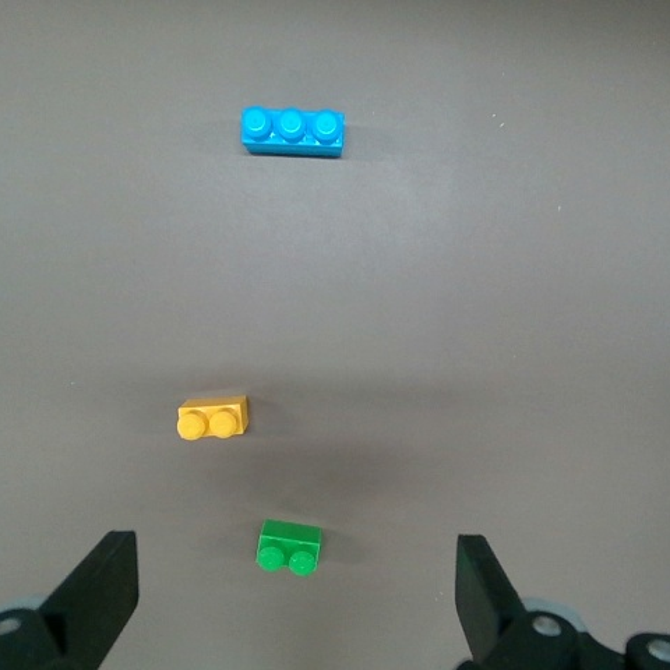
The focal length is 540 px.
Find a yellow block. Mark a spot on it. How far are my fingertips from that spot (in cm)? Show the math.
Where the fingertips would meet: pixel (299, 545), depth ≈ 16.4 cm
Yellow block: pixel (204, 418), depth ≈ 52.8 cm
Ahead = object depth - fingertip depth = 52.8 - 16.4 = 36.4 cm
Right of the fingertips ≈ -11.6 cm
Down from the fingertips ≈ 1.3 cm
Total distance = sqrt(ahead^2 + right^2 + down^2) = sqrt(36.4^2 + (-11.6)^2 + 1.3^2) = 38.2 cm
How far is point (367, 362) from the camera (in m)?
0.57
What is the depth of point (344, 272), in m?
0.55
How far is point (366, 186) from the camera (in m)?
0.54
